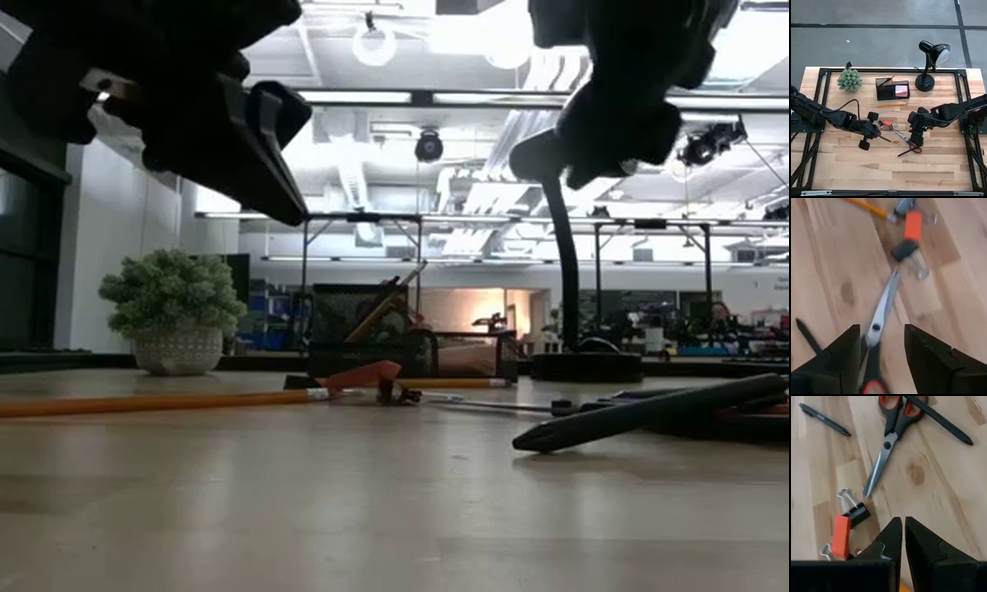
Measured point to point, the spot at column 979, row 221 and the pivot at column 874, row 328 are 19.1 cm apart.
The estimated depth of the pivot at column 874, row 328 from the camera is 24.0 cm.
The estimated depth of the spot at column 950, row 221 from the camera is 26.1 cm.
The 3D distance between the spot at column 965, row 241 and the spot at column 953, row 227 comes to 2.5 cm.
